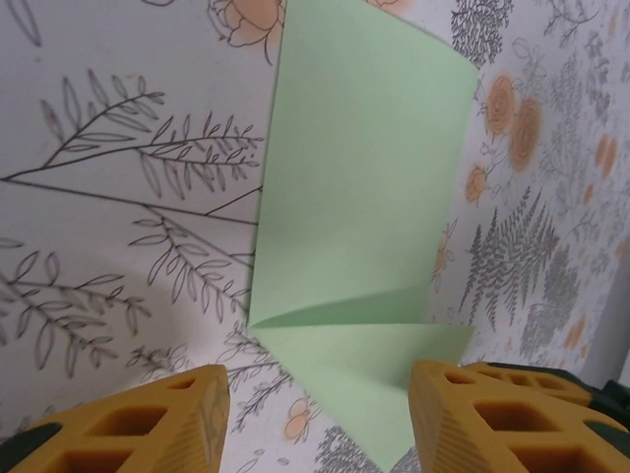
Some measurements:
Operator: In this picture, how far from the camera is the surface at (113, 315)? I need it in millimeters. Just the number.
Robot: 88
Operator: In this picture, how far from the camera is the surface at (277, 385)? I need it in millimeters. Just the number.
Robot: 130
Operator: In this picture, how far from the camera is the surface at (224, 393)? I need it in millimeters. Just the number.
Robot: 92
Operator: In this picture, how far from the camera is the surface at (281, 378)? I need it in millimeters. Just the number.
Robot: 131
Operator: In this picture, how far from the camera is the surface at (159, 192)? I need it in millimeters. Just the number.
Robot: 88
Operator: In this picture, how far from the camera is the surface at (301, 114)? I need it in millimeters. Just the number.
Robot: 110
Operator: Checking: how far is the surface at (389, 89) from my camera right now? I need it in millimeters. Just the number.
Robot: 132
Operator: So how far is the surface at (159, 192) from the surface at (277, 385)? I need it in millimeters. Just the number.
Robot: 77
